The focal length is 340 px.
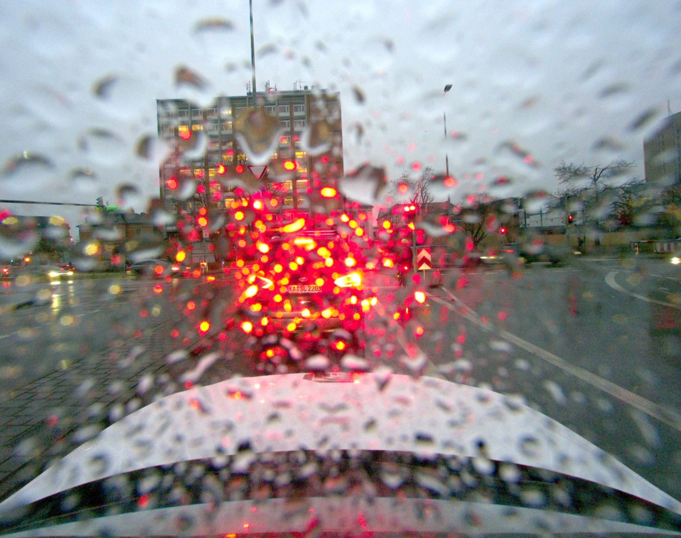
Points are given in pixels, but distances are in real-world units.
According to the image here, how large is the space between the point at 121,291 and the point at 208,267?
34.8 metres

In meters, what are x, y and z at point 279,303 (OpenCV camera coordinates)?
(-0.87, 0.47, 4.80)

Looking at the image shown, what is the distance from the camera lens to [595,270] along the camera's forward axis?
1493 centimetres

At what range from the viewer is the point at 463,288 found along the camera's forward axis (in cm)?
1228

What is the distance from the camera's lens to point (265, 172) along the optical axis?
12436mm

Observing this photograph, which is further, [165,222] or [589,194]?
[165,222]

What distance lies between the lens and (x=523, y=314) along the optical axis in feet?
24.3

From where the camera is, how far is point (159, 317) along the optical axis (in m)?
7.47

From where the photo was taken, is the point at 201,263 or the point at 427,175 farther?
the point at 201,263

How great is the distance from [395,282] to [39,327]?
10.4 metres

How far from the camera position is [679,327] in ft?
20.4

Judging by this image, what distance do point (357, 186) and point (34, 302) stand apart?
46.0 feet

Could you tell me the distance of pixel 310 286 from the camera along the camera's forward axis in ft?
15.9

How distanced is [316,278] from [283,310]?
64 cm

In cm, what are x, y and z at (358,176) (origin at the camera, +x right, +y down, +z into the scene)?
(83, -427, 1550)

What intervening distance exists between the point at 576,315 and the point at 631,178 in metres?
49.1

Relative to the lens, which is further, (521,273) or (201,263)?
(201,263)

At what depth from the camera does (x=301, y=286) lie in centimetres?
484

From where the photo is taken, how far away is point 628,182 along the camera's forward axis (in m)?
42.6

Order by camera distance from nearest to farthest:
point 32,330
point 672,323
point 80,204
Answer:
point 672,323
point 32,330
point 80,204

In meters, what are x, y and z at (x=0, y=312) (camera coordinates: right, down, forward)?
(-10.70, 1.33, 10.24)

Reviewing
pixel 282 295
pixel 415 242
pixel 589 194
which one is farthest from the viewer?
pixel 589 194

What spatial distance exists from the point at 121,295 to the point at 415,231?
184 ft
